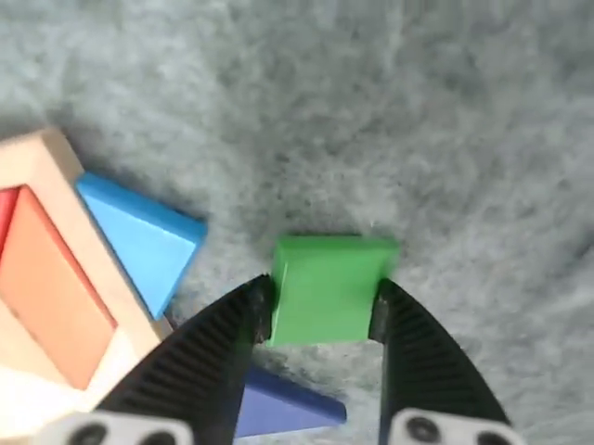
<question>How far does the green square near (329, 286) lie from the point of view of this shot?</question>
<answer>around 114 mm</answer>
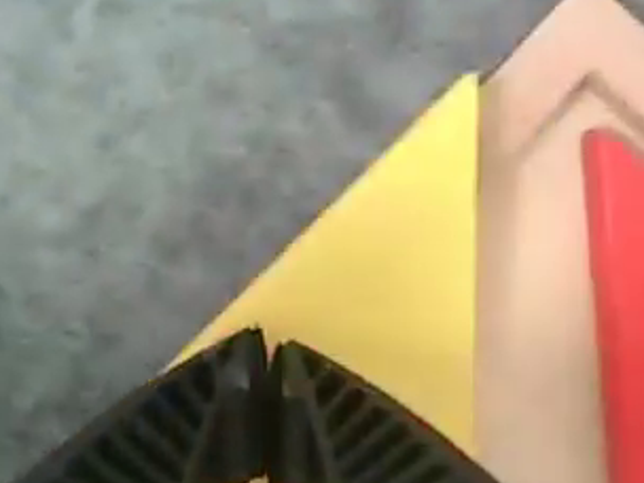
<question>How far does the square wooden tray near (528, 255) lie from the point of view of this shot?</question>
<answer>around 133 mm</answer>
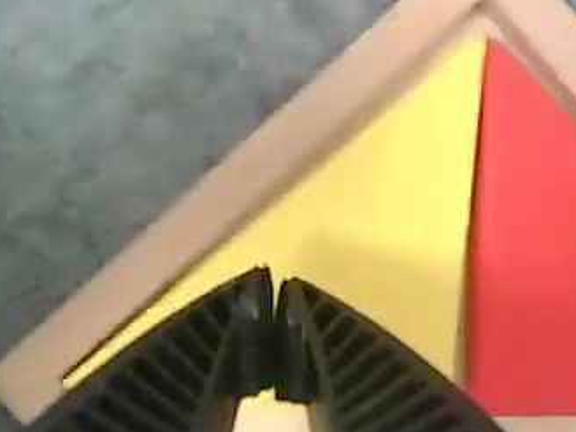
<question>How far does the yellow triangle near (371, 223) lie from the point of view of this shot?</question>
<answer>around 141 mm</answer>
